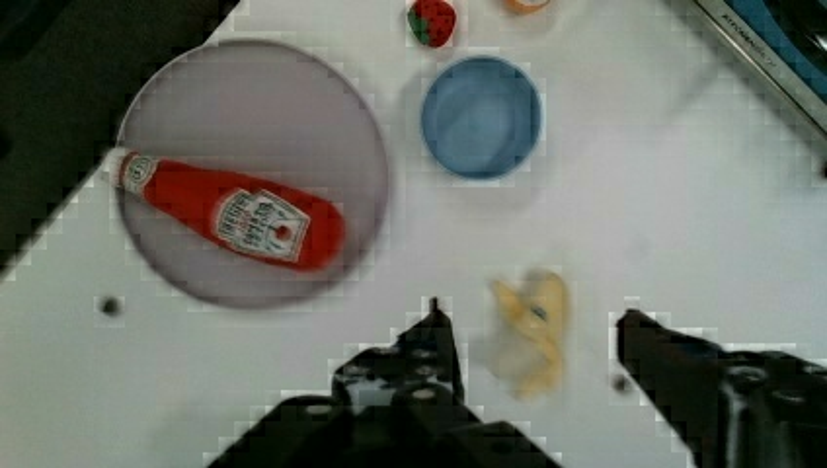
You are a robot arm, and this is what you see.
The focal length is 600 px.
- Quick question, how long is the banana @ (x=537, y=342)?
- approximately 12 cm
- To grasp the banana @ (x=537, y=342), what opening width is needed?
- approximately 7 cm
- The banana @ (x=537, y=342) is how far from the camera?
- approximately 57 cm
